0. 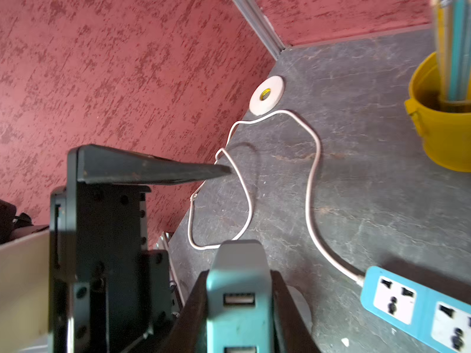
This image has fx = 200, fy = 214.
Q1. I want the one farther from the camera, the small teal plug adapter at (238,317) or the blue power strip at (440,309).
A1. The blue power strip.

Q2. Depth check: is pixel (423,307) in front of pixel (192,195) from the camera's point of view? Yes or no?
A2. Yes.

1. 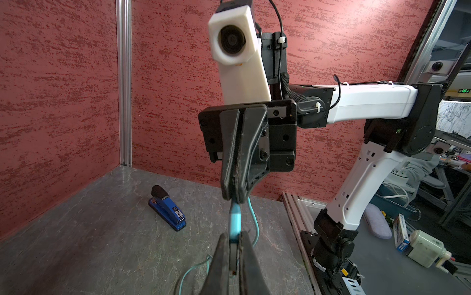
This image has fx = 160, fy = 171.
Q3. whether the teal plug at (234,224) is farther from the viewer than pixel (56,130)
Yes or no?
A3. No.

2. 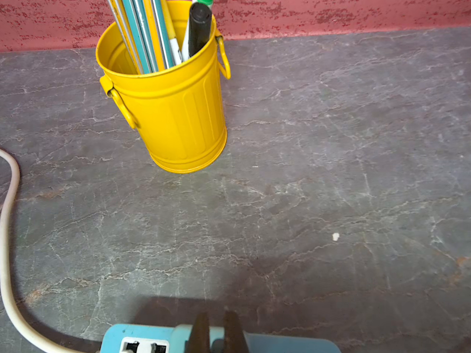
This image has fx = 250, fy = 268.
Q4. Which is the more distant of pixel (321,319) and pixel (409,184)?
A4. Pixel (409,184).

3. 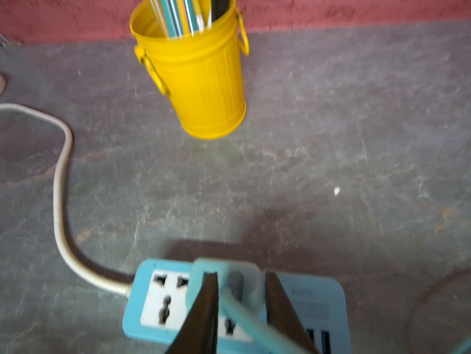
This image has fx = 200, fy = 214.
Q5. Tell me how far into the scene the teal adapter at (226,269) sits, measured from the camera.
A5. About 11.0 centimetres.

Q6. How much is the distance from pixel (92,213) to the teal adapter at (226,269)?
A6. About 19.8 centimetres.

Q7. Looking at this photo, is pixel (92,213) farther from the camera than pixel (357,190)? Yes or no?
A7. Yes.

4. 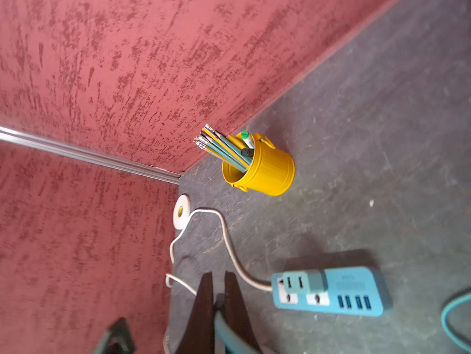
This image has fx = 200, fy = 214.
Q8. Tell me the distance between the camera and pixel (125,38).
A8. About 35.9 centimetres.

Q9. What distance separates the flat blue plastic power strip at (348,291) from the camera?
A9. About 27.0 centimetres.

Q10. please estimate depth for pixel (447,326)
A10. About 22.5 centimetres.

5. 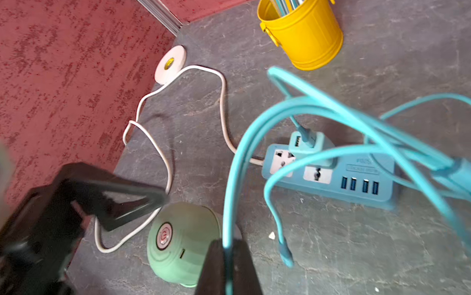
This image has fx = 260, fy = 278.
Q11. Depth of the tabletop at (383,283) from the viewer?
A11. About 27.5 centimetres.

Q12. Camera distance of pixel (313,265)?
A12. About 31.8 centimetres.

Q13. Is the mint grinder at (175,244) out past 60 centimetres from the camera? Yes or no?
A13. No.

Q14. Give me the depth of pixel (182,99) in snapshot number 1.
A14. About 66.8 centimetres.

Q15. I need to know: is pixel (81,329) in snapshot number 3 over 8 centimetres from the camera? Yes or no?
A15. Yes.

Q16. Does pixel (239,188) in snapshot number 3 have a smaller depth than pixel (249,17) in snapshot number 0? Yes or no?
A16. Yes.

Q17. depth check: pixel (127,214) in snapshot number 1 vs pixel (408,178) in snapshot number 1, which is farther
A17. Pixel (408,178) in snapshot number 1.

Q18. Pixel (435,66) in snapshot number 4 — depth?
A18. About 27.9 centimetres.

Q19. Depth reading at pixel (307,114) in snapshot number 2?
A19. About 29.9 centimetres.

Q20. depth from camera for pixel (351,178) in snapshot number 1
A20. About 40.0 centimetres.

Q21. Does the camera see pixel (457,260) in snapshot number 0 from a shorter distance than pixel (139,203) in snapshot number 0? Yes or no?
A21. No.

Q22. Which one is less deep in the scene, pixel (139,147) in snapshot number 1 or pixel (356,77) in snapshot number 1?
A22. Pixel (356,77) in snapshot number 1.

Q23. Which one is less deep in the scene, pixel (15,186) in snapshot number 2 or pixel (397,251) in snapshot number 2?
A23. Pixel (397,251) in snapshot number 2.

